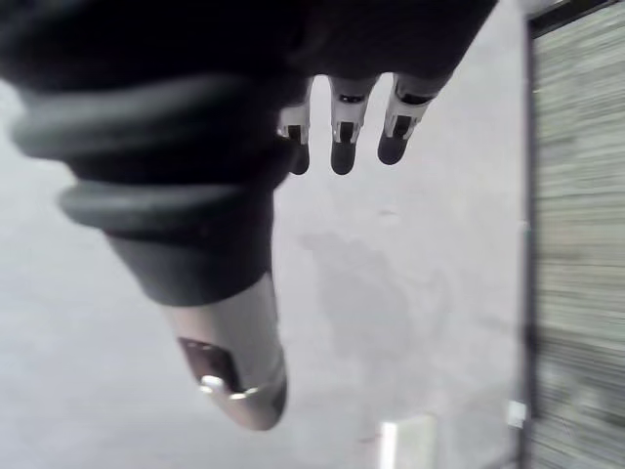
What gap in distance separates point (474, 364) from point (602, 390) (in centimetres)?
19.4

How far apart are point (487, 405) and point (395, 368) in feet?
1.01

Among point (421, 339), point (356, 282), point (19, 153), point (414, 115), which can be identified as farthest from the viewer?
point (421, 339)

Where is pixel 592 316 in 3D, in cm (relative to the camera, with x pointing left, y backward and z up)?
(-49.6, -49.8, -12.2)

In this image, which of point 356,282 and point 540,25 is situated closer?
point 356,282

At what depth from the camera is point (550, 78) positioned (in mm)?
622

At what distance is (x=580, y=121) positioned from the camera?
1.858 feet

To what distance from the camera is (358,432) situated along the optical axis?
33.3cm

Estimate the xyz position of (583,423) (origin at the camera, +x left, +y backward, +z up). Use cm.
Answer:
(-46.6, -47.6, -29.8)

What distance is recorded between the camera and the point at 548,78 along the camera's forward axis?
24.61 inches

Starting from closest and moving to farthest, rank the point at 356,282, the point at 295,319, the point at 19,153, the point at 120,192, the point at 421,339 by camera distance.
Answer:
the point at 120,192, the point at 19,153, the point at 295,319, the point at 356,282, the point at 421,339

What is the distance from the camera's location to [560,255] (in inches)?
21.61

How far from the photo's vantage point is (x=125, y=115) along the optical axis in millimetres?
38

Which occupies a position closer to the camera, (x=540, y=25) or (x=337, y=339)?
(x=337, y=339)

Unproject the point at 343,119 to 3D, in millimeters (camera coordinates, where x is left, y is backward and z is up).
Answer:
(-18, -135, 57)

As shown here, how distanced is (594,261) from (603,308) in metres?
0.08

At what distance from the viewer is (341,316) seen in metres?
0.33

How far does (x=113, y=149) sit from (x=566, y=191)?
0.75 meters

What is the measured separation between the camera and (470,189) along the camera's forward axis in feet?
1.86

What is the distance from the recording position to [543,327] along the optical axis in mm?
545

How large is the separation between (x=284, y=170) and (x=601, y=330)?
679mm

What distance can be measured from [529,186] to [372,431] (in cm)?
58.2

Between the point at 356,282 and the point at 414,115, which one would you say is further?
the point at 356,282
